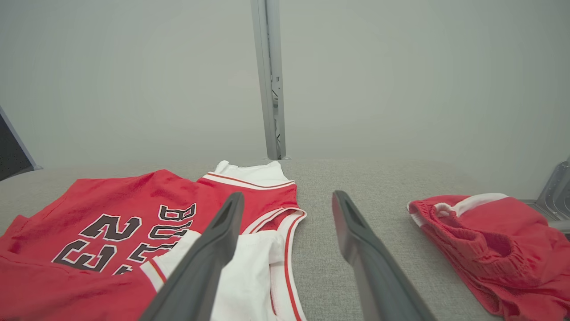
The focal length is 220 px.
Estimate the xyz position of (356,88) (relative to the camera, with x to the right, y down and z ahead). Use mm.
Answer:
(229, -279, 698)

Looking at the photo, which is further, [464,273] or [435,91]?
[435,91]

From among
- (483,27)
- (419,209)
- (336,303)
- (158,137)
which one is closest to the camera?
(336,303)

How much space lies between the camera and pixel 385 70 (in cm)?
66.5

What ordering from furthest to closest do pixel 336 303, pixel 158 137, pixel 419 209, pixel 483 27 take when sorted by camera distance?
pixel 158 137 > pixel 483 27 > pixel 419 209 > pixel 336 303

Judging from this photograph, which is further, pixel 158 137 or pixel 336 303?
pixel 158 137

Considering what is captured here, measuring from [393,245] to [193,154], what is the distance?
2.511 ft

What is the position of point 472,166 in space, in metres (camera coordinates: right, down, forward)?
(0.667, -0.033, 0.762)

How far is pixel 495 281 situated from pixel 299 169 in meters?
0.31

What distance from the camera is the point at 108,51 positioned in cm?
68.0

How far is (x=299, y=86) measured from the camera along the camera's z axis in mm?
713

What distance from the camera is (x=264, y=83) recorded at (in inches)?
28.11

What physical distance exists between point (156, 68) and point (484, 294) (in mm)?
906

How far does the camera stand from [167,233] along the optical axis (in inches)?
11.06

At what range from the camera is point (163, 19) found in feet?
2.10

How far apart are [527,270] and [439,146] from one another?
694mm

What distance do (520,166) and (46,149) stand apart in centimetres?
178.1

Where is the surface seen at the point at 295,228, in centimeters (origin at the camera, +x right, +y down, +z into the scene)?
(1.2, 6.3, 26.5)

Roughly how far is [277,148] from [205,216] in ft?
1.78

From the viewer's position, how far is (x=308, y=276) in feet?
0.71

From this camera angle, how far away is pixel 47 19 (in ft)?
2.08

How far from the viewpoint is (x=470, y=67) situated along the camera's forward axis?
2.068 feet

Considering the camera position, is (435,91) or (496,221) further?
(435,91)
